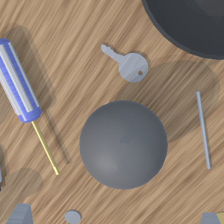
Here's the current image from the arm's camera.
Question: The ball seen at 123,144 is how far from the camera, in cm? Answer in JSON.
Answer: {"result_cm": 18.4}

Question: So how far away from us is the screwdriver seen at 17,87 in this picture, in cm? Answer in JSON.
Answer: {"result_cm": 23.0}

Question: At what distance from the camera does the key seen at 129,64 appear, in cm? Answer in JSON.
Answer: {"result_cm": 23.1}

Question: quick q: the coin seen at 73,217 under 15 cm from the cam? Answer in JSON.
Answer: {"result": false}

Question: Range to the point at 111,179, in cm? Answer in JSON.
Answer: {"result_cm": 19.4}

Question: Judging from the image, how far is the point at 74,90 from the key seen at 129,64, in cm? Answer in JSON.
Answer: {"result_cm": 5.9}

